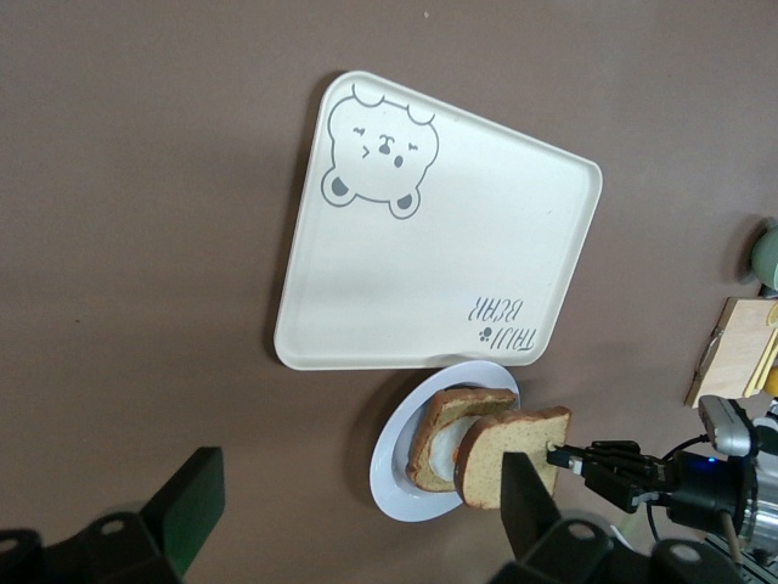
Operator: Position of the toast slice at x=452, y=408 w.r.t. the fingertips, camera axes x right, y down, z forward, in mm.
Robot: [77, 60, 358]
